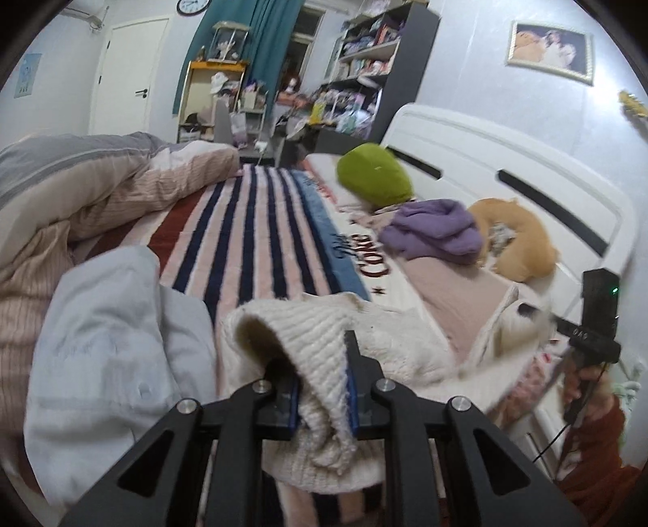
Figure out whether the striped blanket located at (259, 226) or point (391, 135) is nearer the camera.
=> the striped blanket located at (259, 226)
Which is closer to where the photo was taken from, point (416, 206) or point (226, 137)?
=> point (416, 206)
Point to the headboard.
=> (506, 161)
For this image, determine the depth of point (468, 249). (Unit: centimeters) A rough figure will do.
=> 58 centimeters
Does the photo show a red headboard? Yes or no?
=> no
